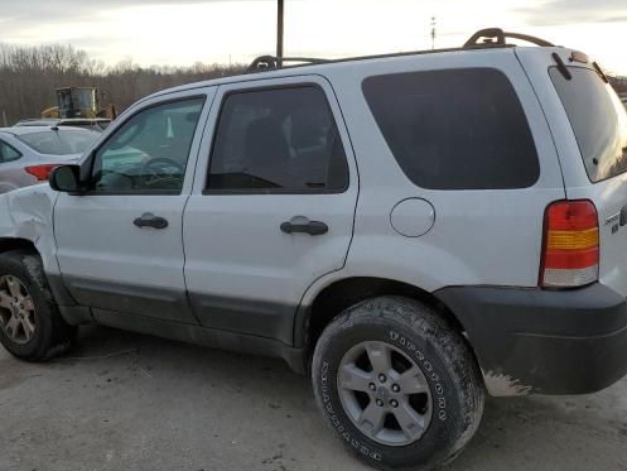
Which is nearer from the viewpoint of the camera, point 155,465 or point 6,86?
point 155,465

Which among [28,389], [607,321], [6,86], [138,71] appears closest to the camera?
[607,321]

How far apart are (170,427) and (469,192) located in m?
2.12

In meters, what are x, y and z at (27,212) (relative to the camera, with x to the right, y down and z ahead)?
(-1.95, -0.15, 4.22)

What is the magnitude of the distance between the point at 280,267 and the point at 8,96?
2875 inches

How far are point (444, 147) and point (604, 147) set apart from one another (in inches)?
28.8

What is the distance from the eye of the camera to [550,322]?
7.53 ft

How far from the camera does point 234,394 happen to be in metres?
3.74

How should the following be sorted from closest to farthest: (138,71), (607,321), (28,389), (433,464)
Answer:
1. (607,321)
2. (433,464)
3. (28,389)
4. (138,71)

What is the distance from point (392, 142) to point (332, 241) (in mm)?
529

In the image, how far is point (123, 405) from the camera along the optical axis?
367 centimetres

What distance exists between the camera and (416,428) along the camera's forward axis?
2.69 metres

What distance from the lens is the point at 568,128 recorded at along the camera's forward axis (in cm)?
236

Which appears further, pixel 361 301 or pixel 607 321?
pixel 361 301

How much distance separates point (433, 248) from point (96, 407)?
7.77 ft

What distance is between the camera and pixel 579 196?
7.46ft

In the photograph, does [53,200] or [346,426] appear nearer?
[346,426]

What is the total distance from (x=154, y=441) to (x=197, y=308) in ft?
2.42

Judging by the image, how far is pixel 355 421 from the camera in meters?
2.86

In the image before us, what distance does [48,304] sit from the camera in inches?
165

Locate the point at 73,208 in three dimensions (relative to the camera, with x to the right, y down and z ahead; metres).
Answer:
(-1.51, -0.17, 3.89)

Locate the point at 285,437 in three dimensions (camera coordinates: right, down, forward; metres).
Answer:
(-0.15, 1.08, 3.20)

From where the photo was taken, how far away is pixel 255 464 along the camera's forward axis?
2.97 metres
